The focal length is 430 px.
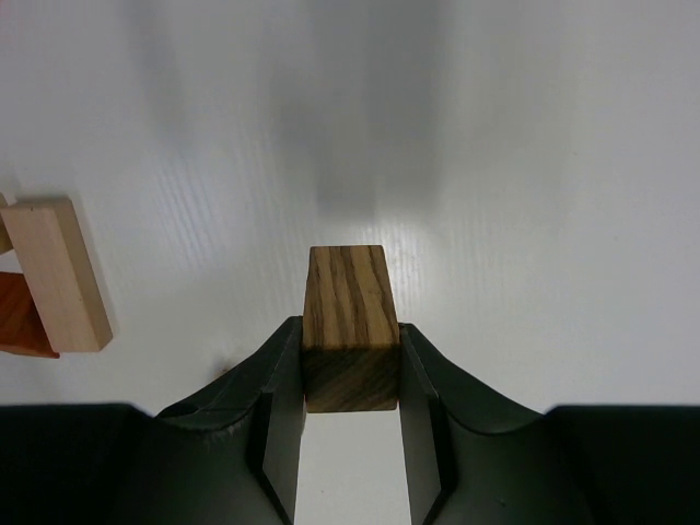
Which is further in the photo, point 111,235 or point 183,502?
point 111,235

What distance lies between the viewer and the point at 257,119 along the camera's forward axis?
0.684ft

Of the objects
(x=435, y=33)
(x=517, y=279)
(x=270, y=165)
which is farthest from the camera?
(x=517, y=279)

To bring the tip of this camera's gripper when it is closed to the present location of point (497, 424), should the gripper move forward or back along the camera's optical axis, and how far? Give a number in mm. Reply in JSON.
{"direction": "back", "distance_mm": 87}

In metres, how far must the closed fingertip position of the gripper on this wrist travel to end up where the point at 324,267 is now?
0.026

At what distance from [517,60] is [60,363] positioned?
31.7 cm

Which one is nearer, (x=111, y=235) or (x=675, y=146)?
(x=675, y=146)

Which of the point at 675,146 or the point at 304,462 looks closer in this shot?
the point at 675,146

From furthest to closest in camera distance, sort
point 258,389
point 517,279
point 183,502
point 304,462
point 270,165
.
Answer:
point 304,462 → point 517,279 → point 270,165 → point 258,389 → point 183,502

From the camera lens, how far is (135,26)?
194 mm

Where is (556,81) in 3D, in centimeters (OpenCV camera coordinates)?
(9.2, -8.6, 19.7)

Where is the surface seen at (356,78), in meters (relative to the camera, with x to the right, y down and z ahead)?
(-0.001, -0.088, 0.200)

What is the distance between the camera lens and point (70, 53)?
0.199m

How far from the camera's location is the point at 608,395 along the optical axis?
0.270 m

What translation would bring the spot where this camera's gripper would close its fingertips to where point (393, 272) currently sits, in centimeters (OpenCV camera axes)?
(2.2, -1.9, 9.0)

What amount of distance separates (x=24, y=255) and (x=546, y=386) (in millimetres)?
310

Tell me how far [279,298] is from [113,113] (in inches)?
4.96

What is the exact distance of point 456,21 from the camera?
7.43 inches

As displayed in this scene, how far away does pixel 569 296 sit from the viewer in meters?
0.242

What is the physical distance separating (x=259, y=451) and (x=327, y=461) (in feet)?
0.817

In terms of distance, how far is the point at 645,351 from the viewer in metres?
0.256

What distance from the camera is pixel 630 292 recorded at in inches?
9.45

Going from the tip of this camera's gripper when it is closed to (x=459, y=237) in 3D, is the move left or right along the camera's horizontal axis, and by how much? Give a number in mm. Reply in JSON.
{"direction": "right", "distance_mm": 57}

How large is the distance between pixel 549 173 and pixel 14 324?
0.301 metres

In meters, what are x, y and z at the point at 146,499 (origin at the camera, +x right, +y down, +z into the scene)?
(-0.021, 0.023, 0.042)

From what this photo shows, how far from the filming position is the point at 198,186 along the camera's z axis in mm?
223

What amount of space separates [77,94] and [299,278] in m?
0.142
